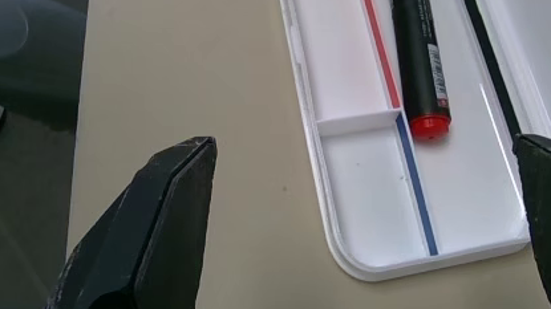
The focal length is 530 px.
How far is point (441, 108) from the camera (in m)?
0.216
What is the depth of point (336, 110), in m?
0.226
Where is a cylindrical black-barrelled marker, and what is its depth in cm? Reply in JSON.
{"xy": [422, 80], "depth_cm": 22.1}
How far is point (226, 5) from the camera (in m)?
0.247
